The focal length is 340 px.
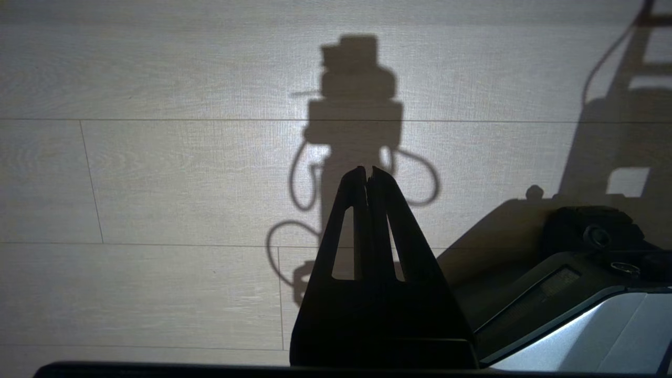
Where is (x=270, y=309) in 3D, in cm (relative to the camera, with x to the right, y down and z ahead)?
(-11.1, 19.5, 57.5)

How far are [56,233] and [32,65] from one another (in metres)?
0.258

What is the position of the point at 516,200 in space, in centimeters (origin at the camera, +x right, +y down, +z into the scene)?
(27.3, 1.0, 51.5)

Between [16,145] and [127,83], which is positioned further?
[16,145]

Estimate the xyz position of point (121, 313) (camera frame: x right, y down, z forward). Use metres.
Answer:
(-0.375, 0.208, 0.590)

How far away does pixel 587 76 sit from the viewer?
46.5cm

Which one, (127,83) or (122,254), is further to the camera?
(122,254)

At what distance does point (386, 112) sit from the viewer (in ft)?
1.592

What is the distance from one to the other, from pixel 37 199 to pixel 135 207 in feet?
0.524

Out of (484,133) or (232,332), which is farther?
(232,332)

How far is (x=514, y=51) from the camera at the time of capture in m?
0.459

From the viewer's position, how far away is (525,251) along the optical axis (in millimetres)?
536

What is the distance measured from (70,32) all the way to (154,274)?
1.231ft

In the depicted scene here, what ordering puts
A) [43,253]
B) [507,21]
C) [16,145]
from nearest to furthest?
[507,21]
[16,145]
[43,253]

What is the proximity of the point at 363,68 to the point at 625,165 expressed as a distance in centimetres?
40.8

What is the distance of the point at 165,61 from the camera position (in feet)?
1.552

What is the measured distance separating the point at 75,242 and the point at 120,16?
1.184 feet

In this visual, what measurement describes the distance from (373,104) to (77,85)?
1.391ft

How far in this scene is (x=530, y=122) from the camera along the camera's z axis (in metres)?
0.484

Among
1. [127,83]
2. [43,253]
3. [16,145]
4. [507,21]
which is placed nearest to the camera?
[507,21]

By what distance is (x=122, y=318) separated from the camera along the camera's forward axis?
1.943 ft

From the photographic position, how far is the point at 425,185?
512mm

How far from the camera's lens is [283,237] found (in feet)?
1.768
